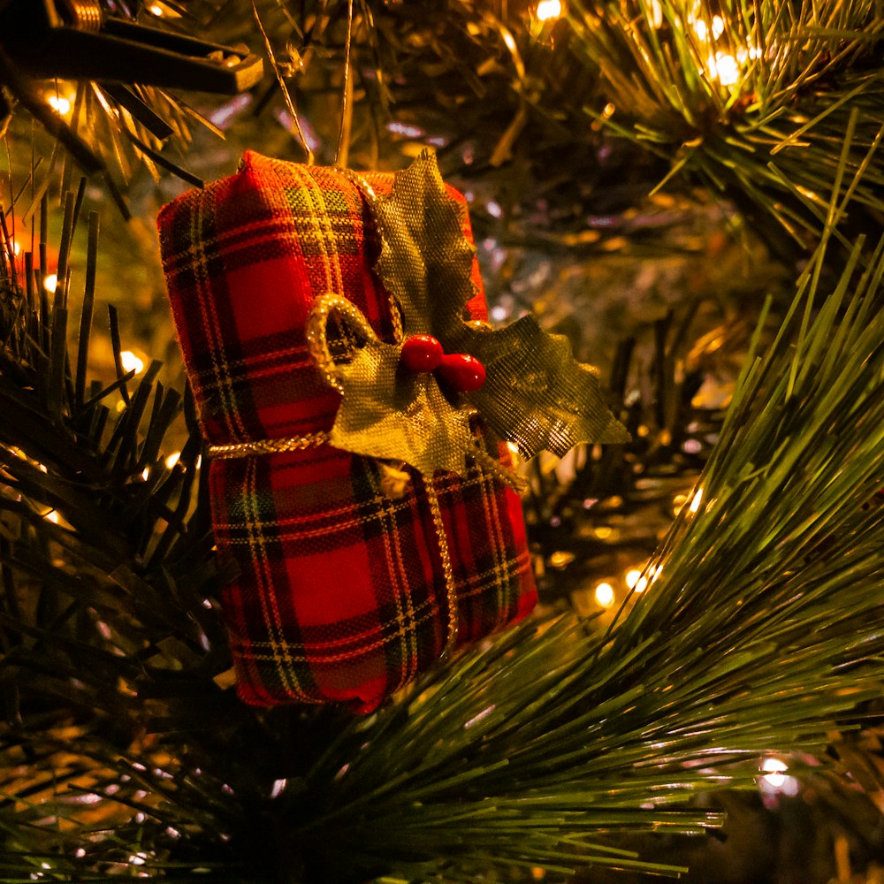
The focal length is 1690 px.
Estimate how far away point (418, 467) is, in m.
0.264
